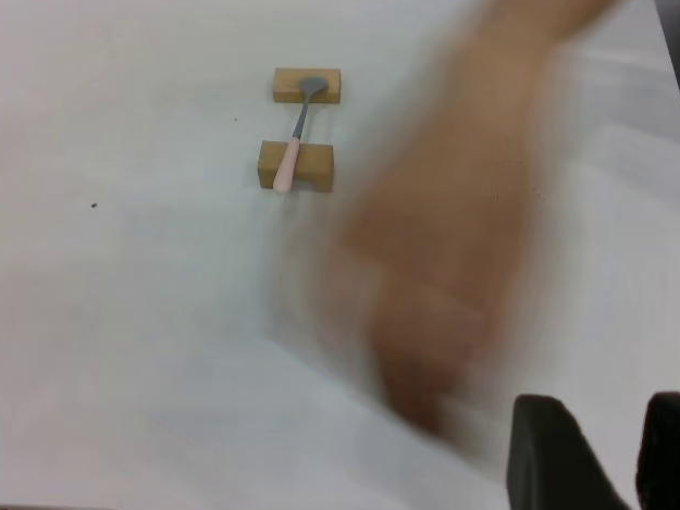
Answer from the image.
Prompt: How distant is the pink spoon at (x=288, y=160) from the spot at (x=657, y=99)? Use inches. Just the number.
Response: 14.5

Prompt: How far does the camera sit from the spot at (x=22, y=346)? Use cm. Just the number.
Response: 52.3

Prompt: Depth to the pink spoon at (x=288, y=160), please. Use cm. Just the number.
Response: 57.3

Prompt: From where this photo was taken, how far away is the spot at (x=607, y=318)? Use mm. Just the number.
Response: 536

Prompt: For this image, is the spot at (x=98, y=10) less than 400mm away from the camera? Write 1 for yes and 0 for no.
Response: 0

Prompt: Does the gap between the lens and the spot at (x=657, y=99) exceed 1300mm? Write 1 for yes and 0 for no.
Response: 0

